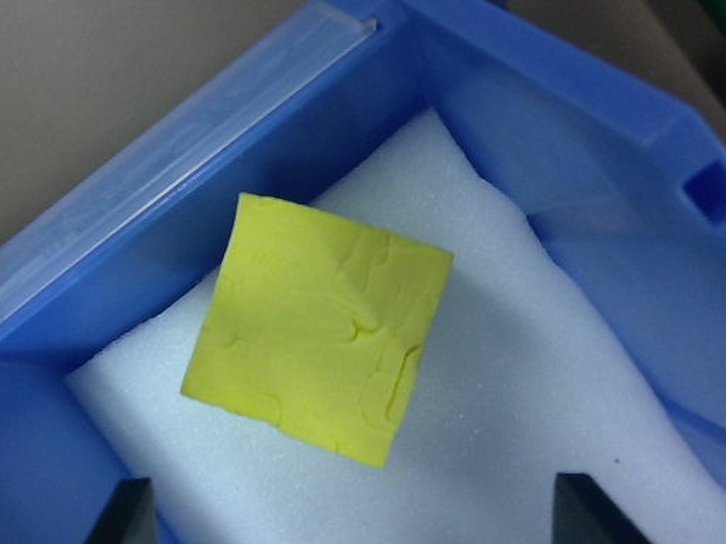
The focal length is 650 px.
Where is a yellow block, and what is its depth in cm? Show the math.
Pixel: (320, 326)
Edges: (283, 432), (349, 220)
Size in pixels = √((349 − 283)² + (432 − 220)²) = 222 px
Physical size ≈ 6.0 cm
Depth = focal length × physical size / size in pixels = 650 × 6.0 / 222 = 17.6 cm
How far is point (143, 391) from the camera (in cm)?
24.1
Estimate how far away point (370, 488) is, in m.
0.23
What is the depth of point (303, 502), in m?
0.24
